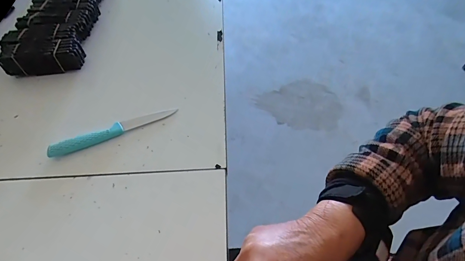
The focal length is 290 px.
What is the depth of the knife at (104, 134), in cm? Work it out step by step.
Edge pixels: (46, 154), (177, 109)
Real span across the line of sight ~ 20.2 cm
Span in pixels = sqrt((177 - 46)**2 + (154 - 109)**2) = 139 px
Distance = focal length * real span / span in pixels = 290 * 20.2 / 139 = 42.1 cm
